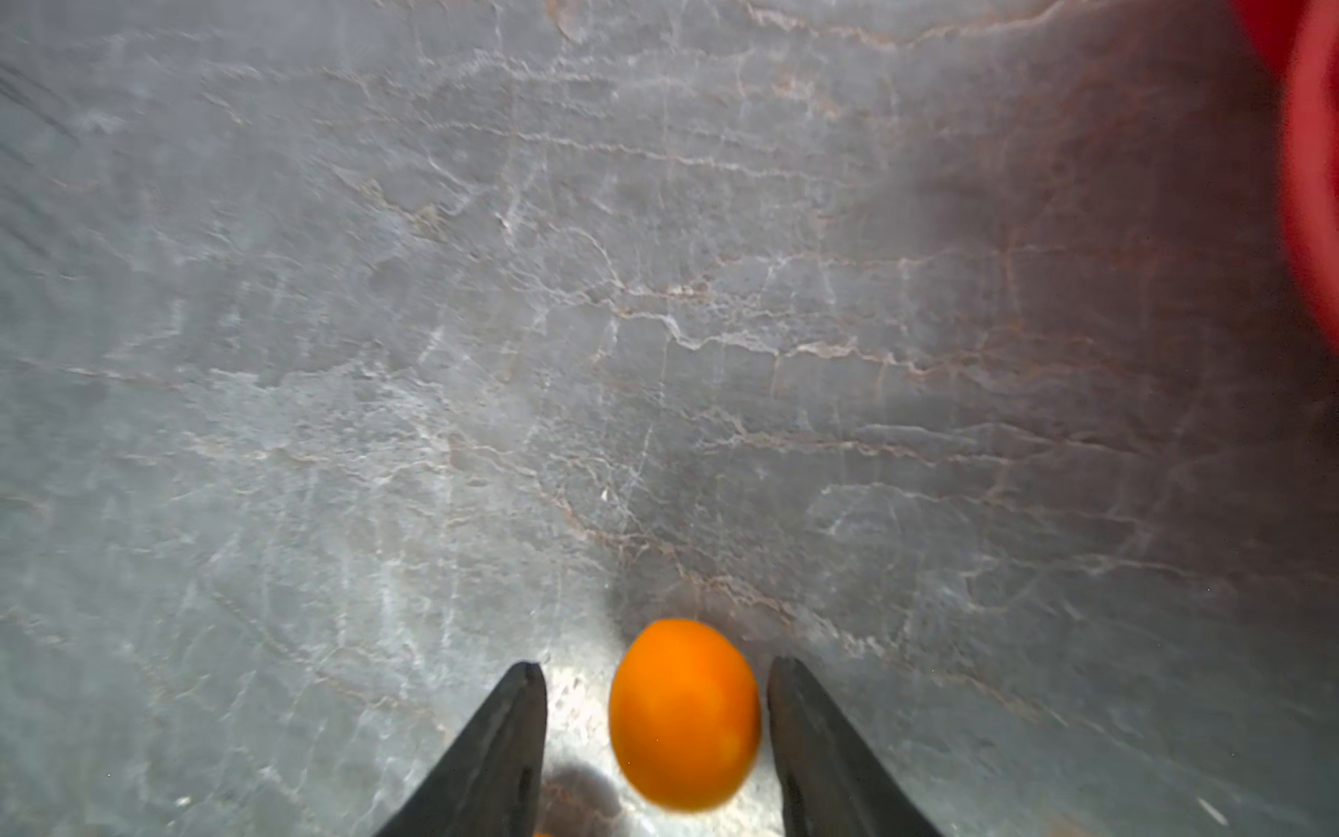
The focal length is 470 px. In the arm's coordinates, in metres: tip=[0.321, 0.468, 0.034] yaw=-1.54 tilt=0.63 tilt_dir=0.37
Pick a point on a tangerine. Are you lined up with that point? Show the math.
Tangerine: pixel (685, 713)
Where the gripper would land, going straight down: (658, 685)
Error right in the image ≈ 0.007 m
Error up in the image ≈ -0.002 m
Image right, in the arm's axes = (cos(yaw), sin(yaw)) = (cos(-1.54), sin(-1.54)) = (0.031, -1.000)
Image up, in the arm's axes = (-sin(yaw), cos(yaw)) = (1.000, 0.031)
Move = error right × image right + error up × image up = 0.007 × (0.031, -1.000) + (-0.002) × (1.000, 0.031) = (-0.002, -0.007) m
Goal = tip + move = (0.321, 0.468) + (-0.002, -0.007) = (0.319, 0.461) m
Distance to move = √((-0.002)² + (-0.007)²) = 0.007 m
Lined up (within 0.02 m)? 0.007 < 0.02, so yes
